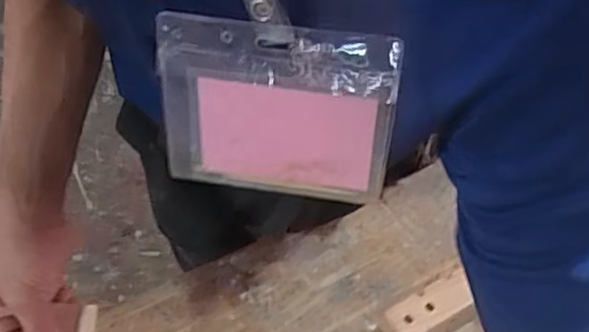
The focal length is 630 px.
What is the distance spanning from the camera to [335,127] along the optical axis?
0.272 meters

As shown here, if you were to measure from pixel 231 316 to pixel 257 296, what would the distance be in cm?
3.8

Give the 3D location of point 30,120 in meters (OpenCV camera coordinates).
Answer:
(-0.214, -0.037, 0.508)

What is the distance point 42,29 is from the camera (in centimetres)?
51.3

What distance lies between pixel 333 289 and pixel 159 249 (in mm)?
828

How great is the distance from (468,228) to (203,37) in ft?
0.488

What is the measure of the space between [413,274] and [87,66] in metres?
0.451

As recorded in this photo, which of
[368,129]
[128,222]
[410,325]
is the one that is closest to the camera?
[368,129]

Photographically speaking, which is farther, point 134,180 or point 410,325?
point 134,180

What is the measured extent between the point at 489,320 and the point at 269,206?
0.409 metres

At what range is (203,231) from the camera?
796mm

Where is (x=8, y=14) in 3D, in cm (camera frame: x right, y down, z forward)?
(-23.6, -12.5, 51.6)

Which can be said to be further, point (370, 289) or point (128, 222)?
point (128, 222)

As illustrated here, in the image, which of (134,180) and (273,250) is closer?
(273,250)

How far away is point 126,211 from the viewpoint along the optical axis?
5.056 ft

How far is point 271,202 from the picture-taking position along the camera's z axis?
2.289ft

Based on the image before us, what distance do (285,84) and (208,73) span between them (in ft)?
0.109

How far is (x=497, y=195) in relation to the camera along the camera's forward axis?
0.275 metres

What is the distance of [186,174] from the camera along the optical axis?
301 mm

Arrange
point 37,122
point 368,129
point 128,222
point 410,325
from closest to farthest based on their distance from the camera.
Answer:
point 368,129 → point 37,122 → point 410,325 → point 128,222

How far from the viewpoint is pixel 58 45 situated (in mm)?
518

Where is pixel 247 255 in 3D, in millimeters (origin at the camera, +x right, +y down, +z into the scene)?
(-57, 109, 763)

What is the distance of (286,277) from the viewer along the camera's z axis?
74.6cm
